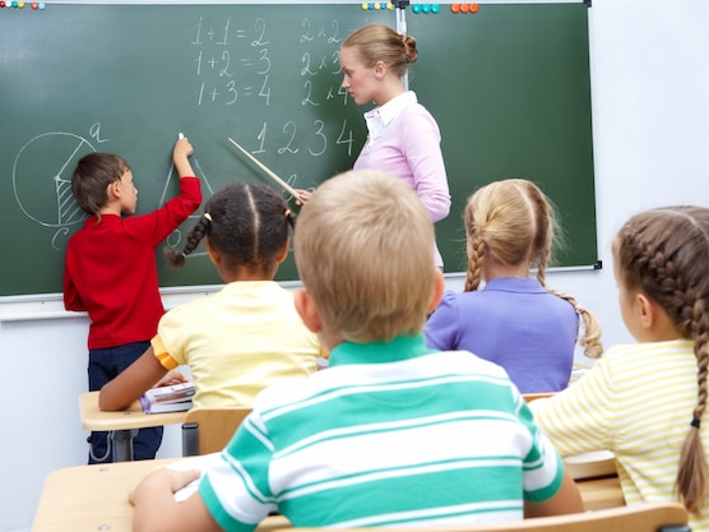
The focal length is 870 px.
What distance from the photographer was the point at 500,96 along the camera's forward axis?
13.3 ft

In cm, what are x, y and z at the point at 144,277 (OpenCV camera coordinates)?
(-86, 5, 357)

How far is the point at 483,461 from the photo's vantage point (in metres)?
1.05

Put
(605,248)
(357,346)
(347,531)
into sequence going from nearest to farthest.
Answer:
(347,531) < (357,346) < (605,248)

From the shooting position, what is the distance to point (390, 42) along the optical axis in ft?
11.6

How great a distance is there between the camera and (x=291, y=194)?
12.2 feet

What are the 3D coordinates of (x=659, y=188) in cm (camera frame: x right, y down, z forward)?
(152, -39, 437)

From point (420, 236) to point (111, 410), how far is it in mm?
1498

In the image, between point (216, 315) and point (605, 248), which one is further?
point (605, 248)

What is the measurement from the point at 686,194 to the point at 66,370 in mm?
3098

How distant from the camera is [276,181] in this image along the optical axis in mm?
3740

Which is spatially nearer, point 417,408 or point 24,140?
point 417,408

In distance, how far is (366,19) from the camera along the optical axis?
3853 millimetres

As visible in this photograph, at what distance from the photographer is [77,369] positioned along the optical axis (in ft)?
12.0

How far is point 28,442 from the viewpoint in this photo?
12.0ft

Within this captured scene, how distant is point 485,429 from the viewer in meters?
1.06

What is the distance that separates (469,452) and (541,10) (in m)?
3.44

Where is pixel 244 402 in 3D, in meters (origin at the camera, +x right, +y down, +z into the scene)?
(-0.27, 0.33, 2.10)

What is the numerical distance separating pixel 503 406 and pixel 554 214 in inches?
126

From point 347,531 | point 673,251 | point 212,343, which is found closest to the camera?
point 347,531

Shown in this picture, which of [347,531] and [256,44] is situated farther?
[256,44]

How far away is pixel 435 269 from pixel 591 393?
496 millimetres

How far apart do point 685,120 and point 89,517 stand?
3.84 meters
